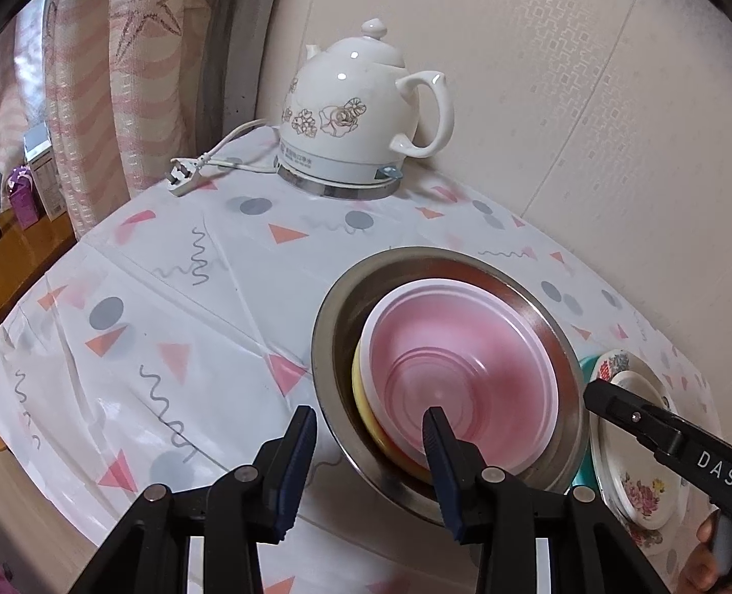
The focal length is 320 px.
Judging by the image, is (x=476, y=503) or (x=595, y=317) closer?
(x=476, y=503)

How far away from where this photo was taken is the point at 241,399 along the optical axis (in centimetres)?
16.5

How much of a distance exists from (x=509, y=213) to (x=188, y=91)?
534mm

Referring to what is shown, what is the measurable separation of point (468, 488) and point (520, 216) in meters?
0.446

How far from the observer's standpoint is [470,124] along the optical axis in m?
0.366

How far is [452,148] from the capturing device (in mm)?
399

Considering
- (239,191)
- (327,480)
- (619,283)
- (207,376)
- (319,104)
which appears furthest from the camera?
(619,283)

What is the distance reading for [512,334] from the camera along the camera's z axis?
0.590ft

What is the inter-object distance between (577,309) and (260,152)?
17.11 inches

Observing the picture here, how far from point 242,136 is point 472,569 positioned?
1.723 ft

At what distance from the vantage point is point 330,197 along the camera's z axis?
317mm

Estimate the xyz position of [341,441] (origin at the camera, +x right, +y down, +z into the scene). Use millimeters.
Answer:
(-10, 57, 115)

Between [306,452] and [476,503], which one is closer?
[476,503]

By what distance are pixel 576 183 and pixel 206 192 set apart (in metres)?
0.468

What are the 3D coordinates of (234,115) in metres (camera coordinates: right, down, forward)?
(-0.215, -0.308, 0.425)

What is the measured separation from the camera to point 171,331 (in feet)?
0.592

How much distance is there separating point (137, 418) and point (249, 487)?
12.7 centimetres

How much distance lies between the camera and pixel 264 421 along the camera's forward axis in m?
0.160

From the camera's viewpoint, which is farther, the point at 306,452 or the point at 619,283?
the point at 619,283

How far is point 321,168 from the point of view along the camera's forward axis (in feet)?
0.991

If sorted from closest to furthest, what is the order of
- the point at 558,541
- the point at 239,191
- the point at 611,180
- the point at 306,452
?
the point at 558,541 < the point at 306,452 < the point at 239,191 < the point at 611,180

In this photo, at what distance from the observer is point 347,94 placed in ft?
0.812

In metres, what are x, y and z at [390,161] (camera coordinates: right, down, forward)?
(0.025, -0.144, 0.310)
